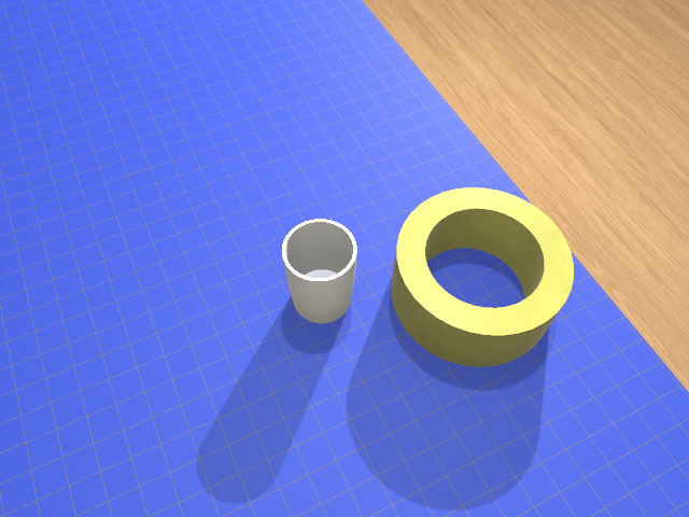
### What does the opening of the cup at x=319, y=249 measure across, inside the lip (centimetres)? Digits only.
4.2

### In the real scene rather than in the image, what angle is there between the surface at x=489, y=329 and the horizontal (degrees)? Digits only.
1

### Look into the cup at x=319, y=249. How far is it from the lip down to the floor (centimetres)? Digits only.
5.4

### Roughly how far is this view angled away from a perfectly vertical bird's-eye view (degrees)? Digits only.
33

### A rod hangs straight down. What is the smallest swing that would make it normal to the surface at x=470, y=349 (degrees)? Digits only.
90

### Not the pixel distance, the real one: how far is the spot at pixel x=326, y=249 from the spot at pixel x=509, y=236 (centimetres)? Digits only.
12.8

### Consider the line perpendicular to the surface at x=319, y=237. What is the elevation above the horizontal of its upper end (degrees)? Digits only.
1

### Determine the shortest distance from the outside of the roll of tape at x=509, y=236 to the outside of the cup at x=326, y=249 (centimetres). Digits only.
2.6

